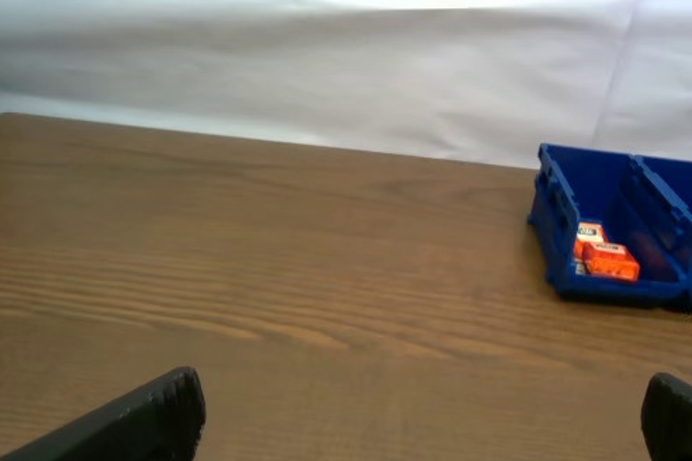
Query: Whether the tray at [635, 189] is to the gripper's right.
Result: Yes.
Query: How far forward of the tool tip is the tray at [635, 189], along the tool axis? Measure in centimeters.
Result: 35.8 cm.
